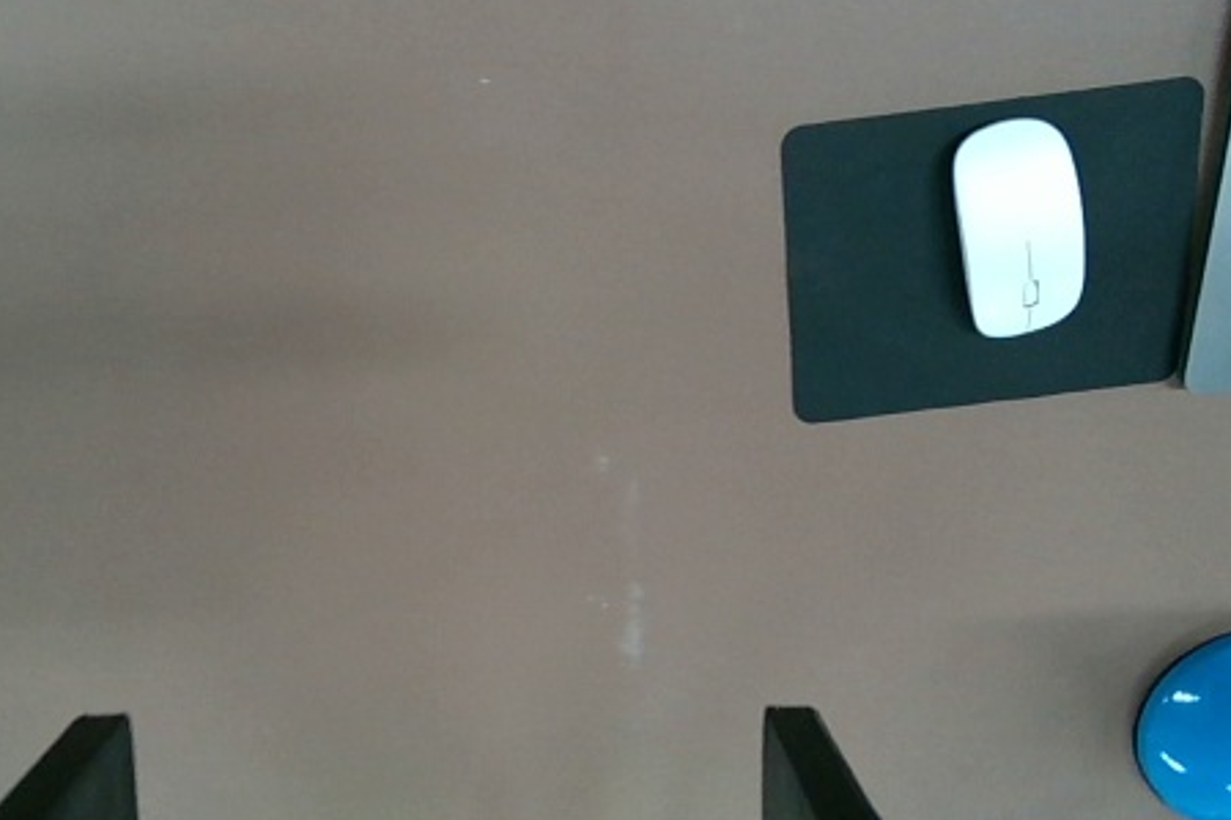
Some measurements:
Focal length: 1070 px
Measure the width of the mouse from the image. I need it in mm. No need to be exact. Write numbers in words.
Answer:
Fifty-nine millimetres.
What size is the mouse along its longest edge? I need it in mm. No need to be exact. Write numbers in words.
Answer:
One hundred eight millimetres.
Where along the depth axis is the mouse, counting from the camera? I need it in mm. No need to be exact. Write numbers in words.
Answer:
Five hundred thirteen millimetres.
